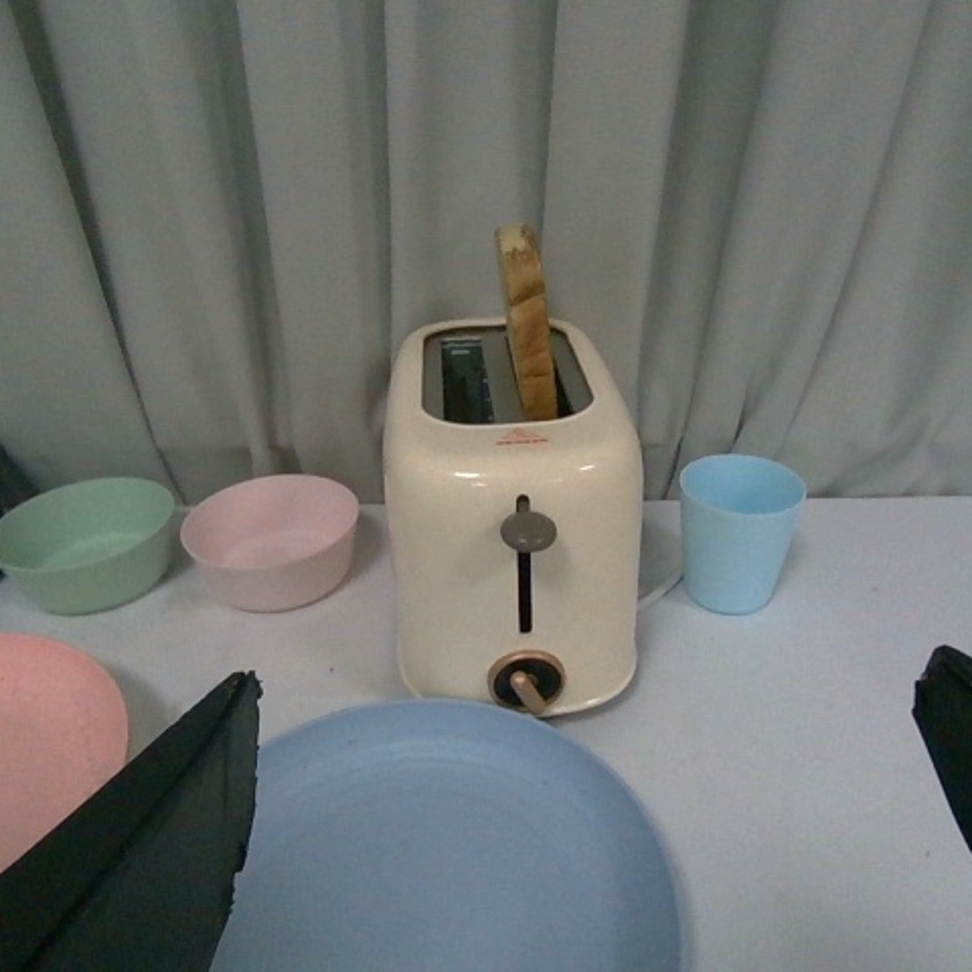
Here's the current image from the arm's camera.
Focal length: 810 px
### width of the pink bowl seen at (272, 541), in mm? No need to be exact. Number only.
111

### Hey, which is nearer the camera, the toaster or the pink bowl seen at (272, 541)?
toaster

### distance the toaster seen at (515, 515) and the light blue plate seen at (434, 835)
Give it in mm. No need to be exact. Number only.
154

